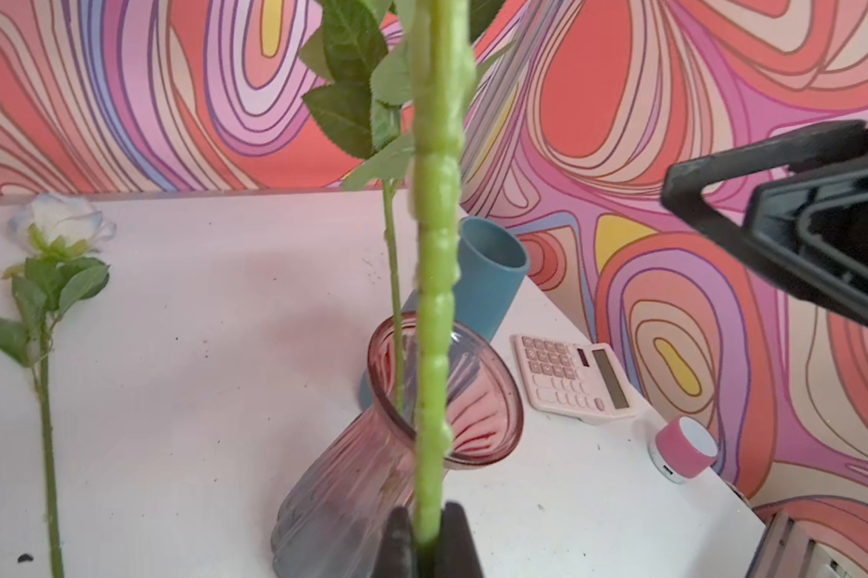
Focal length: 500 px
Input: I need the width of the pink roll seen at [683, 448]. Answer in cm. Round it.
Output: 8 cm.
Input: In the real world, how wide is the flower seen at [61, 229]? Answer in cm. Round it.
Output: 5 cm.
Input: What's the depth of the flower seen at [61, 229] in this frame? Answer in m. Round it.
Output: 0.47 m.
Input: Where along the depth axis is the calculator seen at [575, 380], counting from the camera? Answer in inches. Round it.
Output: 26 in.
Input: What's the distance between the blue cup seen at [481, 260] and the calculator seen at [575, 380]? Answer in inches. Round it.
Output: 13 in.
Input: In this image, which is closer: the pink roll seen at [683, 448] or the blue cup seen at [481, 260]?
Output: The blue cup.
